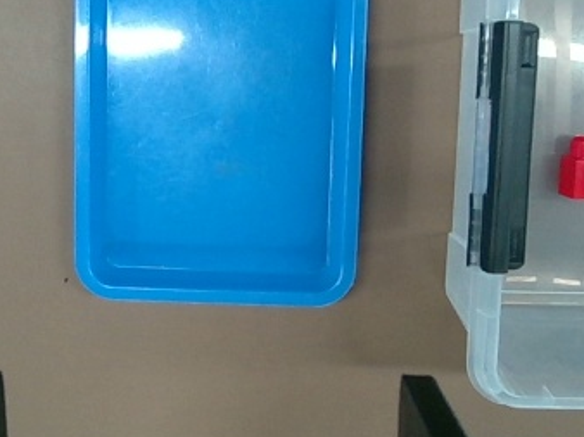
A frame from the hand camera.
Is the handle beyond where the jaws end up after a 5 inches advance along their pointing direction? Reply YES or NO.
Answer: YES
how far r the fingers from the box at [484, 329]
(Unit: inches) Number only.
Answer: 15.1
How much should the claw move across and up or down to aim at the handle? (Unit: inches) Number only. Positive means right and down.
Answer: (7.7, -1.8)
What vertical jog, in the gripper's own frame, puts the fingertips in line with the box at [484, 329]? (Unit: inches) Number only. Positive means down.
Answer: 3.5
